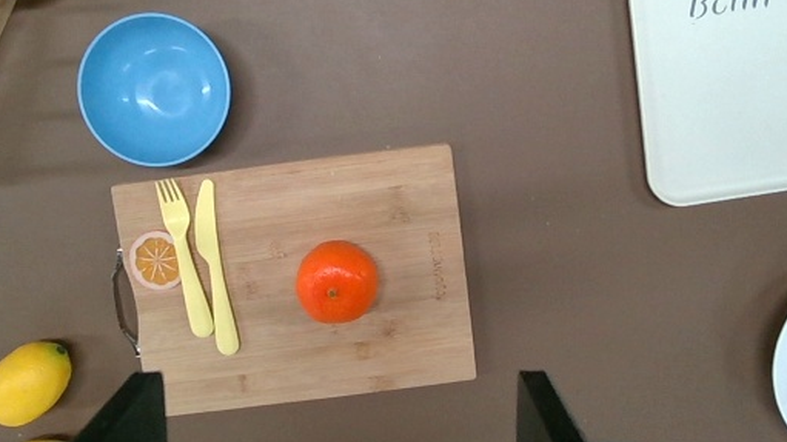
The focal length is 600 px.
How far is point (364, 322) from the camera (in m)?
0.59
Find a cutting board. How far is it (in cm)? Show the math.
Pixel: (391, 245)
Opposite edges: (135, 302), (464, 261)
Size in the image = √((464 - 135)² + (302 - 261)²) = 332 px
Real size ≈ 32.4 cm
Depth = focal length × real size / size in the image = 600 × 32.4 / 332 = 58.6 cm
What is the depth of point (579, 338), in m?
0.60
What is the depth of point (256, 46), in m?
0.57
